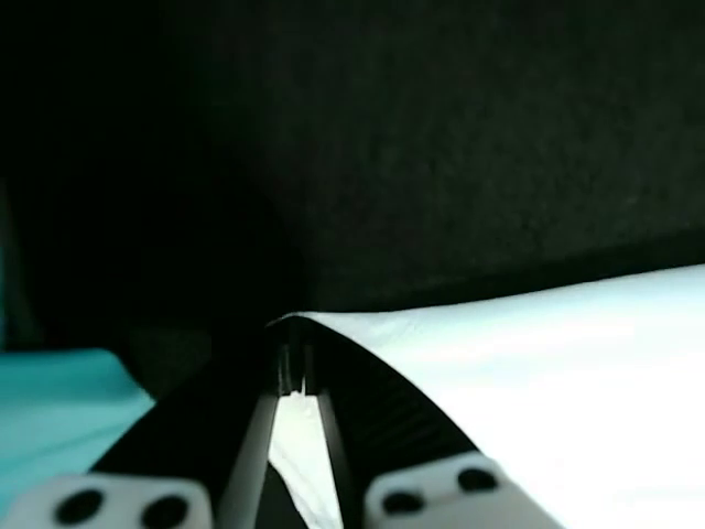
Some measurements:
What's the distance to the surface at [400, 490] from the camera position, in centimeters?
7.6cm
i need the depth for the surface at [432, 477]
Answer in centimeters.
7.9cm
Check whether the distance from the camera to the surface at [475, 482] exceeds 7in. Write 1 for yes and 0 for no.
0
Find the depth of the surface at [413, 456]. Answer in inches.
3.4in
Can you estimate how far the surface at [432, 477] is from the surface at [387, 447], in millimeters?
12mm
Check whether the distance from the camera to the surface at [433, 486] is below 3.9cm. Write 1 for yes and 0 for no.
0
